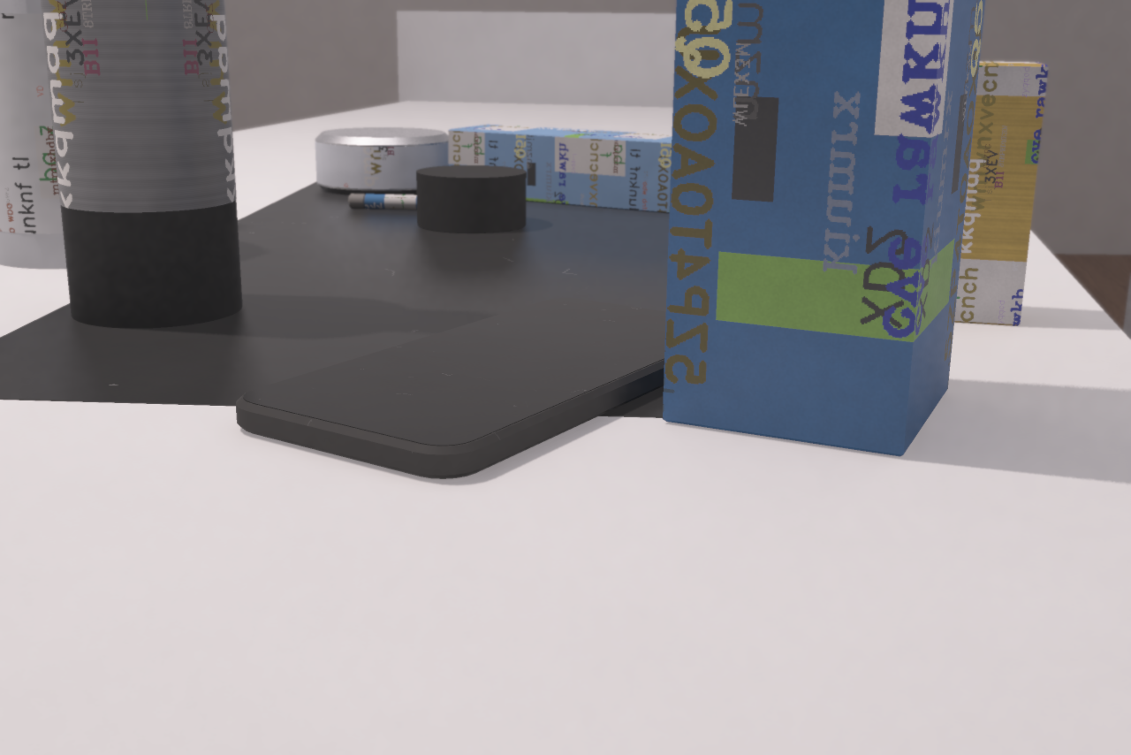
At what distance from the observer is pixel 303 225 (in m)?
0.66

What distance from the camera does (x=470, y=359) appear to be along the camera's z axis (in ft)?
1.21

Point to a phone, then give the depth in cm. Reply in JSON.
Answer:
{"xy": [469, 389], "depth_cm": 34.0}

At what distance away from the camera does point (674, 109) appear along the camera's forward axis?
318 mm

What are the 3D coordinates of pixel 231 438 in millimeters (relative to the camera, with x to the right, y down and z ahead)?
(-86, 16, 325)

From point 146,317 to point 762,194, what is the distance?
9.03 inches

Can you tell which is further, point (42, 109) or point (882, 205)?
point (42, 109)

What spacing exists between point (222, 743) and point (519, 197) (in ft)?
1.59

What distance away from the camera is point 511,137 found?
2.448 feet

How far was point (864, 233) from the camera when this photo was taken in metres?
0.30

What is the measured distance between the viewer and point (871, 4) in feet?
0.96

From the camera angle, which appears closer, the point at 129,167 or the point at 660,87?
the point at 129,167

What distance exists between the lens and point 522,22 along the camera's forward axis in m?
1.61

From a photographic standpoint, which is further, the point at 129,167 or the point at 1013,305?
the point at 1013,305

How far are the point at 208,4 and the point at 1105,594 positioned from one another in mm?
334

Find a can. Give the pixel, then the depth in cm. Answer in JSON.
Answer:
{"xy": [377, 158], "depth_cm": 75.6}

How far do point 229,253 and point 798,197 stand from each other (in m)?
0.23

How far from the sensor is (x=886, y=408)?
31.3 centimetres

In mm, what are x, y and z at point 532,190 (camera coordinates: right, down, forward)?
(-20, -110, 748)
